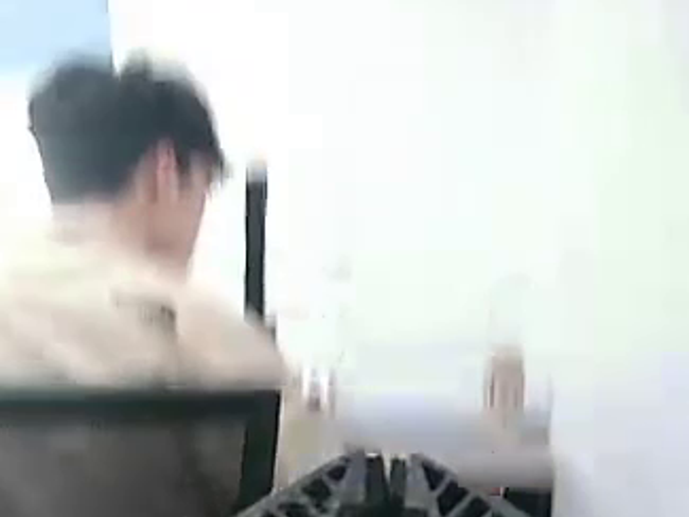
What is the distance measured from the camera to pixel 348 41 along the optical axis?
70.28 inches

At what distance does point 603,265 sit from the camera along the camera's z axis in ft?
3.505

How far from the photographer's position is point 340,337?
5.867 ft

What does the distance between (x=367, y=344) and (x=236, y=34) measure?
617 mm

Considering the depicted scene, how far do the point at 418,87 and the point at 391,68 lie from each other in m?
0.061

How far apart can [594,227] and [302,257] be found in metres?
0.782

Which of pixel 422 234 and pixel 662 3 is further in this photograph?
pixel 422 234

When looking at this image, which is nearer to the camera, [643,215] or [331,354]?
[643,215]

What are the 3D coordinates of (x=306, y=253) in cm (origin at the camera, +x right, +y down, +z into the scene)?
(-7.0, -0.9, 178.9)

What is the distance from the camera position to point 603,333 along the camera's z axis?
106.8cm

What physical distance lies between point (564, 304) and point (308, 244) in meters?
0.679

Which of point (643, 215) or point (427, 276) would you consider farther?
point (427, 276)

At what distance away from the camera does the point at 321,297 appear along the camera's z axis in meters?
1.784

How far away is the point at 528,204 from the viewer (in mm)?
1696

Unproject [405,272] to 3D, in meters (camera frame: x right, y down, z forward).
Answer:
(0.112, 0.025, 1.758)

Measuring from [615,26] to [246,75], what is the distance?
3.001 feet

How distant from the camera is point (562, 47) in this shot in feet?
4.022

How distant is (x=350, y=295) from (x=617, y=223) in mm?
810

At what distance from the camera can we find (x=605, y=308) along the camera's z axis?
42.00 inches

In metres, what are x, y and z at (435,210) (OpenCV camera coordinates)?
(0.166, -0.087, 1.750)

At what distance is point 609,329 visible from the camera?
41.42 inches
